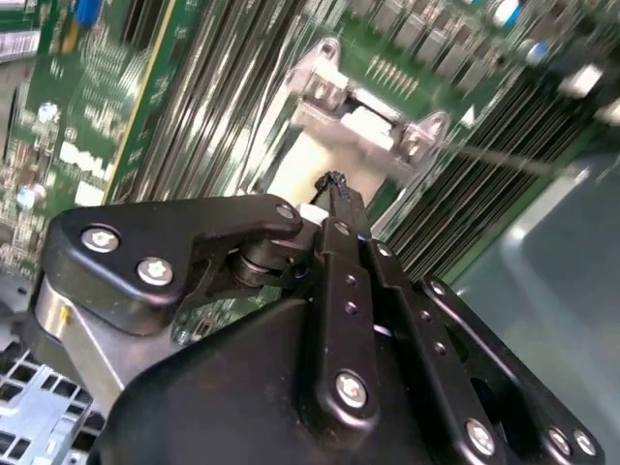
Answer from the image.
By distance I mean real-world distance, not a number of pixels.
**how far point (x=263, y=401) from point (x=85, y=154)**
16.3 centimetres

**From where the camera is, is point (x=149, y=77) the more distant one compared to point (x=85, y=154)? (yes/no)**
no

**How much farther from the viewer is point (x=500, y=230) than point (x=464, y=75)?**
4.1 centimetres

